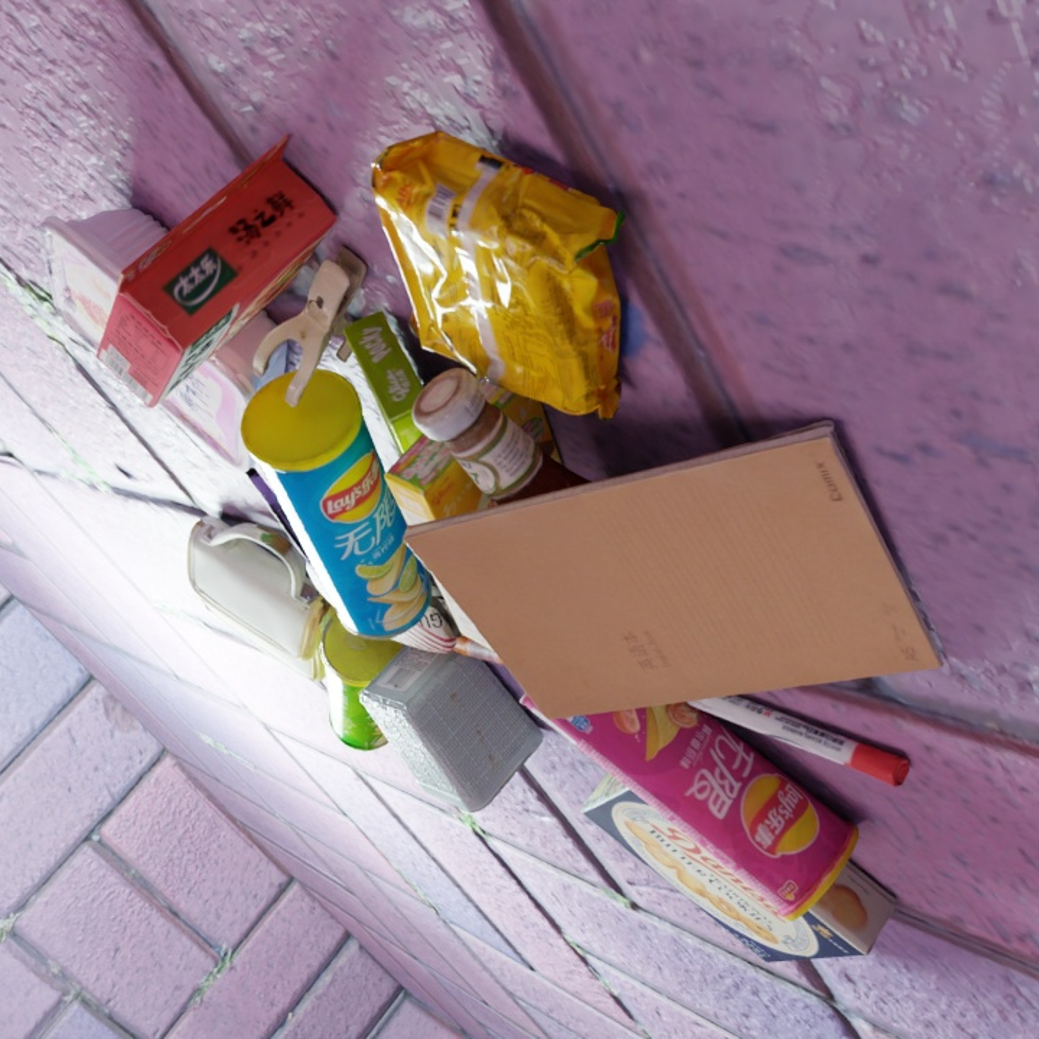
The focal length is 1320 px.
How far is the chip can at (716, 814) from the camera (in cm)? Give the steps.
Edge pixels: (526, 696), (798, 917)
Actual size parallel to the image plane ≈ 21.6 cm
Size in pixels = √((798 - 526)² + (917 - 696)²) = 350 px
Distance from the camera = focal length · actual size / size in pixels = 1320 · 21.6 / 350 = 81.5 cm
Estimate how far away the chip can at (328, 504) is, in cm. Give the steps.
Edge pixels: (277, 377), (399, 640)
Actual size parallel to the image plane ≈ 18.4 cm
Size in pixels = √((399 - 277)² + (640 - 377)²) = 290 px
Distance from the camera = focal length · actual size / size in pixels = 1320 · 18.4 / 290 = 83.8 cm
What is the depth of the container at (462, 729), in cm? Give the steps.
Edge pixels: (394, 657), (505, 785)
Actual size parallel to the image plane ≈ 13.5 cm
Size in pixels = √((505 - 394)² + (785 - 657)²) = 169 px
Distance from the camera = focal length · actual size / size in pixels = 1320 · 13.5 / 169 = 105.4 cm
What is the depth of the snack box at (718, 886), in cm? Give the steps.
Edge pixels: (581, 809), (890, 920)
Actual size parallel to the image plane ≈ 23.1 cm
Size in pixels = √((890 - 581)² + (920 - 809)²) = 328 px
Distance from the camera = focal length · actual size / size in pixels = 1320 · 23.1 / 328 = 93.0 cm
